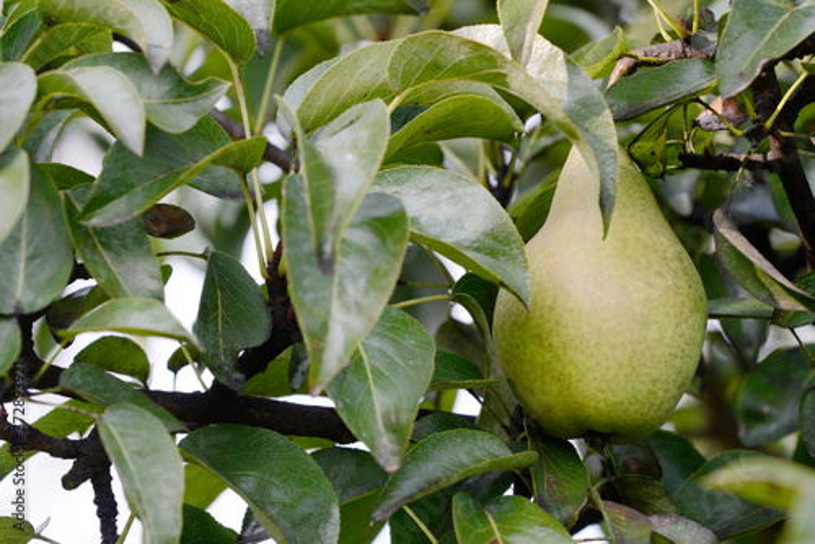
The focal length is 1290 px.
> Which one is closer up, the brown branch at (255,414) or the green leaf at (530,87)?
the green leaf
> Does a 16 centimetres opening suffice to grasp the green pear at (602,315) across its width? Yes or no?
yes
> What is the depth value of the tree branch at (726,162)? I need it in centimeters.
52.4 centimetres
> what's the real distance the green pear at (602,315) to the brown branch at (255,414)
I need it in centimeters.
13.6 centimetres
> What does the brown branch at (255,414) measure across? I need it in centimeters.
1.1 centimetres
